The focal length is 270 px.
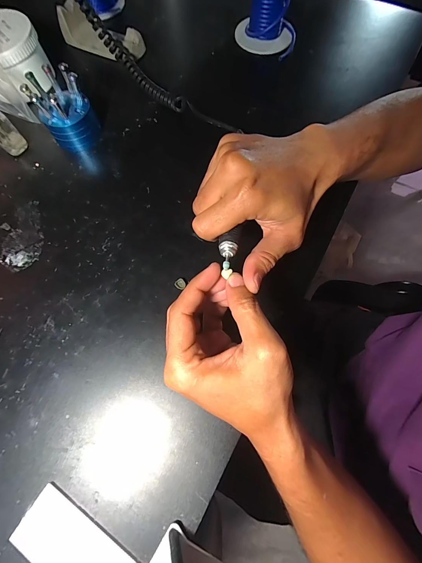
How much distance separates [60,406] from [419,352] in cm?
38.5

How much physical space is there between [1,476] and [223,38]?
1.962 feet

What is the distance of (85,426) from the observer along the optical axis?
236mm

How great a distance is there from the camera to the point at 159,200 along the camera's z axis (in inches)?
12.14

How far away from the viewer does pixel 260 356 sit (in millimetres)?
172

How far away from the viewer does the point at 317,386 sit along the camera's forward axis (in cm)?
45.9

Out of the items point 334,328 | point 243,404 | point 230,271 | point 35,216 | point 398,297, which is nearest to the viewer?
point 243,404

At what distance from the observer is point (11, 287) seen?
0.281 meters

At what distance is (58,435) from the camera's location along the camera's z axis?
0.235 m

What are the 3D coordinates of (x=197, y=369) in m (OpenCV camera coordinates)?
(-0.009, 0.058, 0.178)

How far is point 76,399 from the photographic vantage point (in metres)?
0.243

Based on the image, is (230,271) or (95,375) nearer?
(230,271)

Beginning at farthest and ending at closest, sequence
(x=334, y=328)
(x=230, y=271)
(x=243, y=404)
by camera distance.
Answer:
(x=334, y=328), (x=230, y=271), (x=243, y=404)

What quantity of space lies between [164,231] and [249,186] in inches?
5.29

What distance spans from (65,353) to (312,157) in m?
0.283

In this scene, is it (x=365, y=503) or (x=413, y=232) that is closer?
(x=365, y=503)

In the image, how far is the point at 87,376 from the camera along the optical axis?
0.250 m

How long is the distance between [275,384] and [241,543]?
3.379 ft

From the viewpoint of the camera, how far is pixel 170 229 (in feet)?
0.976

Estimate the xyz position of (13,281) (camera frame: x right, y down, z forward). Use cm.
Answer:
(-21.0, -0.1, 28.3)

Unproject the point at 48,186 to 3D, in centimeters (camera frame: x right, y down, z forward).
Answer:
(-19.6, -11.5, 32.0)

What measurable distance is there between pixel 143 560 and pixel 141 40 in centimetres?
58.3

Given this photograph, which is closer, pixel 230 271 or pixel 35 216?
pixel 230 271
